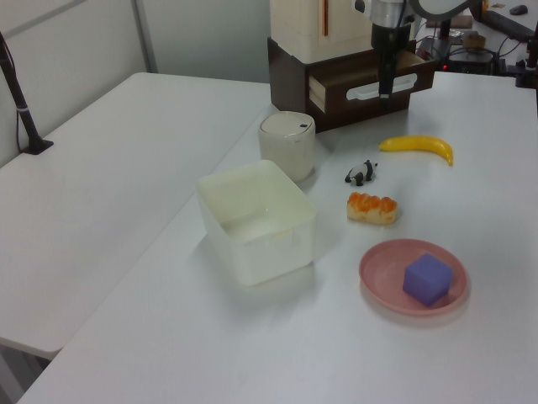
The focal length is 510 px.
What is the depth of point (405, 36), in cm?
99.6
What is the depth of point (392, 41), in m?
0.995
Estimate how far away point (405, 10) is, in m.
0.947
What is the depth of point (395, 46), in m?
1.001
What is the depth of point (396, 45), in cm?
100.1
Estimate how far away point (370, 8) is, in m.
0.988
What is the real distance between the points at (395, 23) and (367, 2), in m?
0.071
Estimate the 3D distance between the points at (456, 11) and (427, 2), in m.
0.051
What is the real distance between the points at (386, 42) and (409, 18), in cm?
6.2
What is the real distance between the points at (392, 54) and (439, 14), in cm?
17.6
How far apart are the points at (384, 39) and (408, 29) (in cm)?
5.0
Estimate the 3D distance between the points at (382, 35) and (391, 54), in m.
0.042
